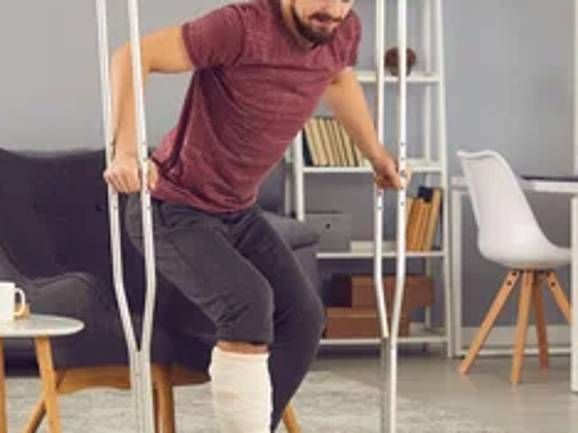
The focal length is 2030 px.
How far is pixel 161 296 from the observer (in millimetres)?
4573

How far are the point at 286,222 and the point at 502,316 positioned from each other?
1375mm

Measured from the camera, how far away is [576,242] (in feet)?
22.2

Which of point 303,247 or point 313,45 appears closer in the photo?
point 313,45

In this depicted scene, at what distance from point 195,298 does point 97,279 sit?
47 cm

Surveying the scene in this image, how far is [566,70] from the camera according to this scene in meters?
8.43

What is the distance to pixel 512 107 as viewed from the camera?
841 centimetres

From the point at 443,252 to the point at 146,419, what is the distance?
3.71 meters

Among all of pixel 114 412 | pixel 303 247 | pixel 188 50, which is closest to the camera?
pixel 188 50

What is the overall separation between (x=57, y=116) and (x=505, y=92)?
6.10ft

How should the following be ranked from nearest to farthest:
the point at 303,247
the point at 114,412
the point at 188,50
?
the point at 188,50, the point at 114,412, the point at 303,247

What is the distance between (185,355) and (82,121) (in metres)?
3.58

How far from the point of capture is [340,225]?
25.7 ft

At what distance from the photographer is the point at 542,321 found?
7466 millimetres

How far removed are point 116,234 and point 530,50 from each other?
4.33 m

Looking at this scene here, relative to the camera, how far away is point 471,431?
5.70 m

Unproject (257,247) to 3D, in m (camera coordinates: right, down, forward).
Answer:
(-0.07, 0.07, 4.48)

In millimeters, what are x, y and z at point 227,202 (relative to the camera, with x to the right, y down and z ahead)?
(-135, -30, 4444)

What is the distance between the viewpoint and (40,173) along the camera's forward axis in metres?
5.00

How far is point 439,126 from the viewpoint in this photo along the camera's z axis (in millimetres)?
8140

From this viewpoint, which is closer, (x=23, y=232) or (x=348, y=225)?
(x=23, y=232)

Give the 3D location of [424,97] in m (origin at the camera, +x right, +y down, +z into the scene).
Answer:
(0.56, -0.49, 8.36)

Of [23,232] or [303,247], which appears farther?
[303,247]
